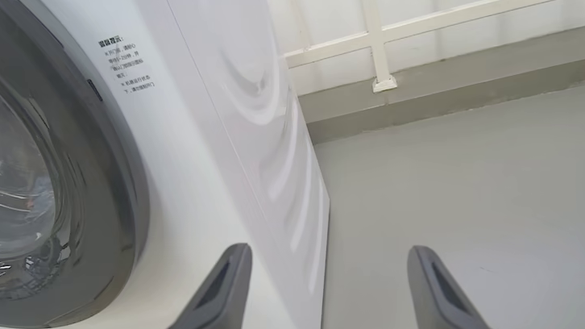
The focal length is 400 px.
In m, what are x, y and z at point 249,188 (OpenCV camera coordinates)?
(-0.045, 0.026, 0.433)

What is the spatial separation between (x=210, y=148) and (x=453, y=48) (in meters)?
0.955

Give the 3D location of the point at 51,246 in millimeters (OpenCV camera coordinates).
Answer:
(-262, 90, 441)

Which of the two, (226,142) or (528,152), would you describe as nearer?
(226,142)

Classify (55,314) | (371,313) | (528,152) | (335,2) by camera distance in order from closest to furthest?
1. (55,314)
2. (371,313)
3. (528,152)
4. (335,2)

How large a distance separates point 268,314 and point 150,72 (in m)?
0.307

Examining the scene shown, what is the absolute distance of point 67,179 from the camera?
37.8 centimetres

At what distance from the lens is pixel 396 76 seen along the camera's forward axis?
1.145 m

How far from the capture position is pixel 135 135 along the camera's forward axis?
368 mm

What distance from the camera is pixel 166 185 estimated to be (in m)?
0.392

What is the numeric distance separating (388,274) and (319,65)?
0.693 meters

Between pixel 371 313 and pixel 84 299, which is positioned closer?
pixel 84 299

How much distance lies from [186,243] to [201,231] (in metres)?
0.027

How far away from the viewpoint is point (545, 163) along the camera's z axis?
0.732 m

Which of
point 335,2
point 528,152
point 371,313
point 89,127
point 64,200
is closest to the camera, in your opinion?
point 89,127

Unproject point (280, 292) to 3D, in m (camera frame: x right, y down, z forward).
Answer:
(-0.013, 0.151, 0.461)

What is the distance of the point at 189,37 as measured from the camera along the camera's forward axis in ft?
1.226

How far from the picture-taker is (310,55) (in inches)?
41.42

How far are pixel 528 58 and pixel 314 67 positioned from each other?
562mm

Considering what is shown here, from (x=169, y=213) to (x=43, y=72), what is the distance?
0.544ft

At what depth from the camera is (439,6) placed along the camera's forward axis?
1.025 meters

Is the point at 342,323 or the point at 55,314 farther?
the point at 342,323

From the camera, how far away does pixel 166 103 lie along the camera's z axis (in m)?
0.348
